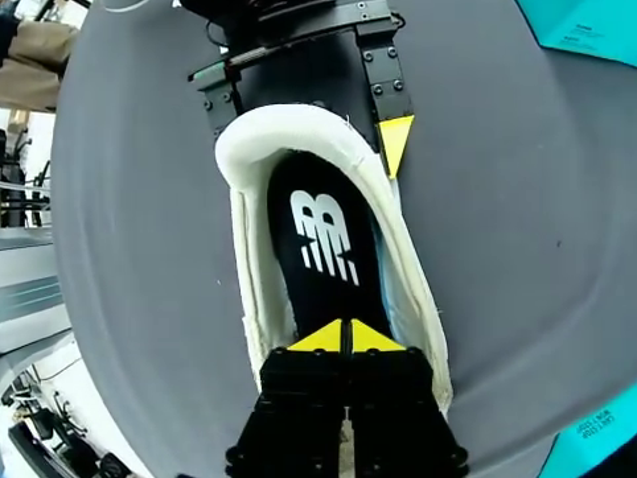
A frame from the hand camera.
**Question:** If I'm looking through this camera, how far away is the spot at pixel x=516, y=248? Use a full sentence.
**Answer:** In this image, the depth of the spot at pixel x=516, y=248 is roughly 16.7 centimetres.

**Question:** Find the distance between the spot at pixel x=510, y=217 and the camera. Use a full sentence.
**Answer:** From the lens, the spot at pixel x=510, y=217 is about 16.6 centimetres away.

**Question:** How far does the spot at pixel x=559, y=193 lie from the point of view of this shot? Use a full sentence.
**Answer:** The distance between the lens and the spot at pixel x=559, y=193 is 15.3 centimetres.

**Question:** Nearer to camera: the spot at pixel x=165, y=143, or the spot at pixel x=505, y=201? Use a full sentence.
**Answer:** Between the spot at pixel x=505, y=201 and the spot at pixel x=165, y=143, the nearer to the camera turns out to be the spot at pixel x=505, y=201.

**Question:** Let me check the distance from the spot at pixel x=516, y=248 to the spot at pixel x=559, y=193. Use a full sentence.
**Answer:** Going straight from the spot at pixel x=516, y=248 to the spot at pixel x=559, y=193 covers 6.1 centimetres.

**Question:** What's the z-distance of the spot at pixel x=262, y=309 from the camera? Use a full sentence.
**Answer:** The camera is separated from the spot at pixel x=262, y=309 by 12.1 centimetres.

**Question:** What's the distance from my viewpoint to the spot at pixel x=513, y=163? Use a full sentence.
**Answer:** The spot at pixel x=513, y=163 is at a depth of 16.1 centimetres.

